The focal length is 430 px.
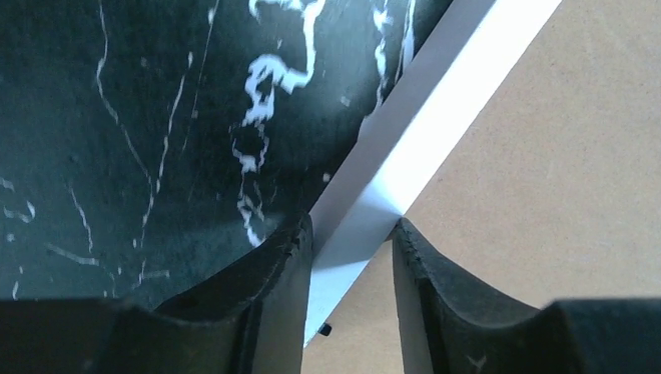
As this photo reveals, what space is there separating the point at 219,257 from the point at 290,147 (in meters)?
0.051

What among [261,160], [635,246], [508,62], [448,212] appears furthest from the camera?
[635,246]

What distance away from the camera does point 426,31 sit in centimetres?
14.2

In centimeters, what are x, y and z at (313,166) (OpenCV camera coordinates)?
(-0.6, -0.7, 15.7)

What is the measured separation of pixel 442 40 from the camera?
0.134m

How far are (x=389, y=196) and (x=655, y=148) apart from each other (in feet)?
0.430

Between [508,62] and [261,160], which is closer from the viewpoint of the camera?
[508,62]

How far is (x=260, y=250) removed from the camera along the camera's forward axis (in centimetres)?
10.9

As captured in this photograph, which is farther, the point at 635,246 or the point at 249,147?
the point at 635,246

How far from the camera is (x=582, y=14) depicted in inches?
5.83

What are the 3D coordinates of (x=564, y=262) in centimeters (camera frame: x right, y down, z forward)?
(11.0, 3.6, 19.8)

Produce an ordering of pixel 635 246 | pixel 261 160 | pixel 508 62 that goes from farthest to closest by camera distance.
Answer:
pixel 635 246 > pixel 261 160 > pixel 508 62

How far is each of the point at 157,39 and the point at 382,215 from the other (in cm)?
8.7

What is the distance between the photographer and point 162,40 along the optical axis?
0.128 metres

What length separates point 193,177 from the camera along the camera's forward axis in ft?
0.491

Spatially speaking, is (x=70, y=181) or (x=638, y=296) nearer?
(x=70, y=181)

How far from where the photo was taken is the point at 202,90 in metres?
0.137

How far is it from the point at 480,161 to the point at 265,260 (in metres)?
0.104

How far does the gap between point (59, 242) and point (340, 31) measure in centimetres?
11.7

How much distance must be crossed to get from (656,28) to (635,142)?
0.157ft

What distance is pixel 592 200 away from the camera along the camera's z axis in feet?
0.611

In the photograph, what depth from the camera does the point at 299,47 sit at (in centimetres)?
13.6

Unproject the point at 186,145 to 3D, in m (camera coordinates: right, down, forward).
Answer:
(-0.047, -0.014, 0.144)
